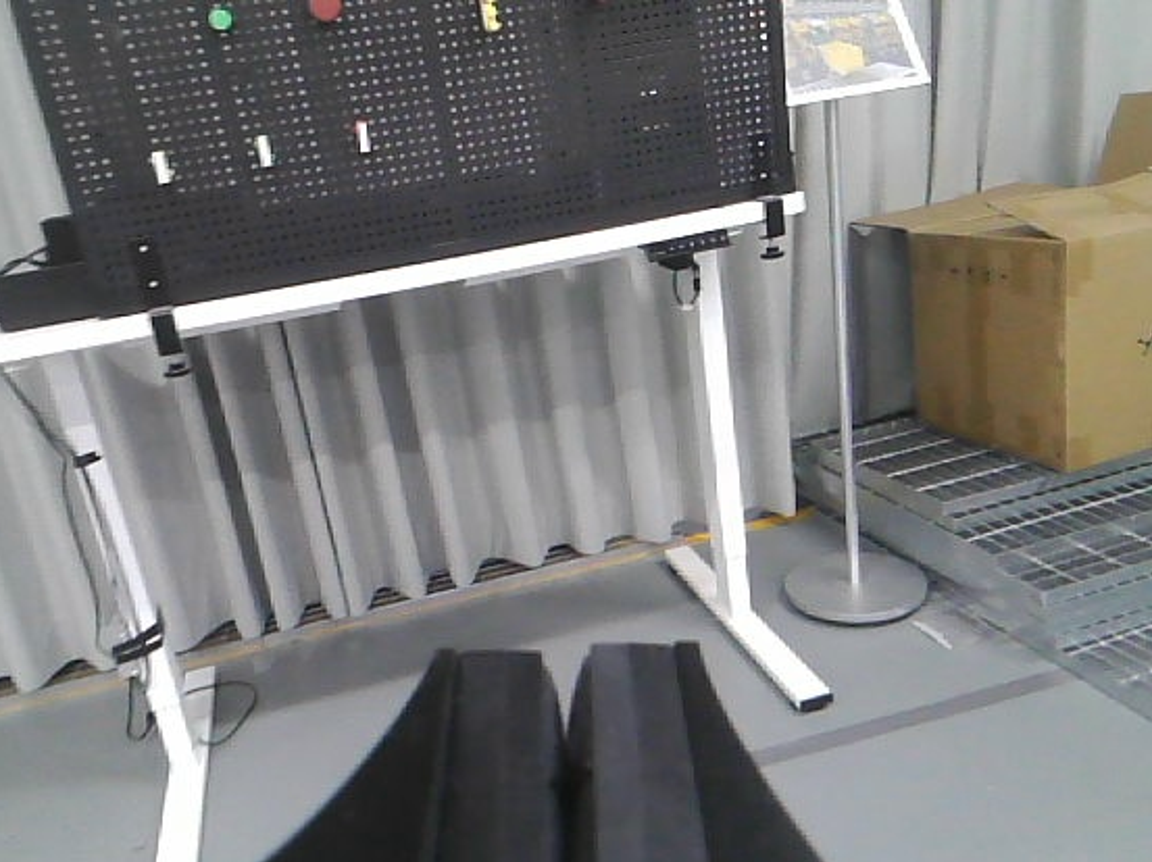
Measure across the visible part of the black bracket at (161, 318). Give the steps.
Actual size ≈ 17.7 cm
Opposite edges: (141, 240), (177, 377)
Size in pixels = sqrt((177 - 141)^2 + (377 - 240)^2) = 142 px
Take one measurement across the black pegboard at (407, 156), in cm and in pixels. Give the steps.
Actual size ≈ 97.4 cm
Opposite edges: (57, 156), (788, 156)
Size in pixels = 788 - 57 = 731 px
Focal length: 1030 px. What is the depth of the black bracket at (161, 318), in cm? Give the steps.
Depth = focal length * actual size / size in pixels = 1030 * 17.7 / 142 = 128.4 cm
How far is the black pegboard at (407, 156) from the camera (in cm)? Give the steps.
Depth = focal length * actual size / size in pixels = 1030 * 97.4 / 731 = 137.2 cm
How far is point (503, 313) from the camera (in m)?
2.129
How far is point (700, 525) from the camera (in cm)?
242.3
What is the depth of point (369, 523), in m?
2.180
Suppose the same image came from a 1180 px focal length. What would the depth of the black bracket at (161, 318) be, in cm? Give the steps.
Depth = focal length * actual size / size in pixels = 1180 * 17.7 / 142 = 147.1 cm
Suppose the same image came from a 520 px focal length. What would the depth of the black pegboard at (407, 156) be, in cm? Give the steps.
Depth = focal length * actual size / size in pixels = 520 * 97.4 / 731 = 69.3 cm
